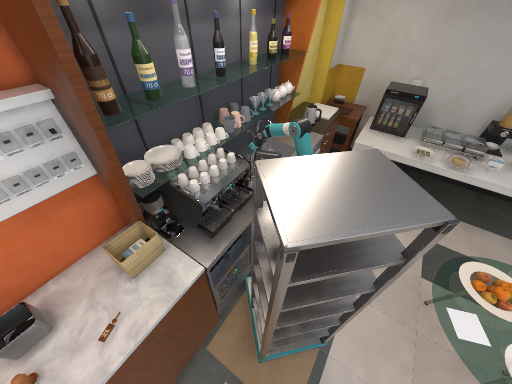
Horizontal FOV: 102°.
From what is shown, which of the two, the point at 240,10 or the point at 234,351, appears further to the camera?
the point at 234,351

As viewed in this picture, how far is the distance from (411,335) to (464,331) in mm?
771

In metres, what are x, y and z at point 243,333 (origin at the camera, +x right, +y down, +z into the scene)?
(-0.107, 1.214, 1.797)

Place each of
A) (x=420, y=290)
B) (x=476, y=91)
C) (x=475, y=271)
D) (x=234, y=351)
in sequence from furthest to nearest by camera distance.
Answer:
(x=476, y=91) → (x=420, y=290) → (x=234, y=351) → (x=475, y=271)

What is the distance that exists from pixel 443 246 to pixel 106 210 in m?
3.388

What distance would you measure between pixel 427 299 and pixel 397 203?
2123 mm

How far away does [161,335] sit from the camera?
1.117 m

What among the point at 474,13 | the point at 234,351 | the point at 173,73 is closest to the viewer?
the point at 173,73

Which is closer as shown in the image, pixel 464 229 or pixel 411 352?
pixel 411 352

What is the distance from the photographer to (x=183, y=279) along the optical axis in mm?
1145

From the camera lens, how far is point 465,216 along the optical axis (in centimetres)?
283.5

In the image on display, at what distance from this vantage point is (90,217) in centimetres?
117.3

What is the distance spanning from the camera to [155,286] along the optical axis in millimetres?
1115

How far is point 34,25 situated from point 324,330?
202.4cm

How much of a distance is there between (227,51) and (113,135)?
98.8 cm

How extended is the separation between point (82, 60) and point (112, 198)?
29.53 inches

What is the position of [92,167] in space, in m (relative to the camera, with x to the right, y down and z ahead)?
(-0.781, -0.117, 1.001)

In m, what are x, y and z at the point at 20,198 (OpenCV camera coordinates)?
(-0.929, 0.026, 0.826)

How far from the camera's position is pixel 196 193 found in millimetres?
1199

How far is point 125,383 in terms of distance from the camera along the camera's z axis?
1008 millimetres

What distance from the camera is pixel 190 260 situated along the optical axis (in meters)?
1.227

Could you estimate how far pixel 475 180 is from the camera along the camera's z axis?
228.7 centimetres

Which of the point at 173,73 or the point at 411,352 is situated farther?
the point at 411,352
